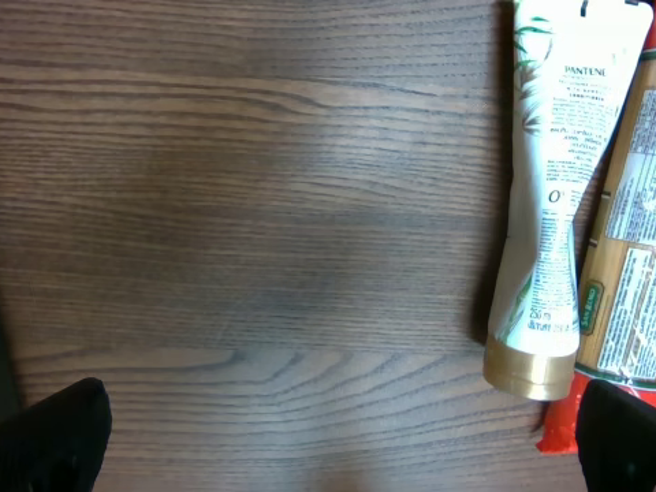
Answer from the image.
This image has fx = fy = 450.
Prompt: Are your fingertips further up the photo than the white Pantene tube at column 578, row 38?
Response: no

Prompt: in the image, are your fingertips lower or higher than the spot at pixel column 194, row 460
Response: higher

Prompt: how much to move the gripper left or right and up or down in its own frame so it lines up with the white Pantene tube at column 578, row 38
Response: right: 12.1 cm, up: 6.9 cm

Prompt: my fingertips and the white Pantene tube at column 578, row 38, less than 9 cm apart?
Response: no

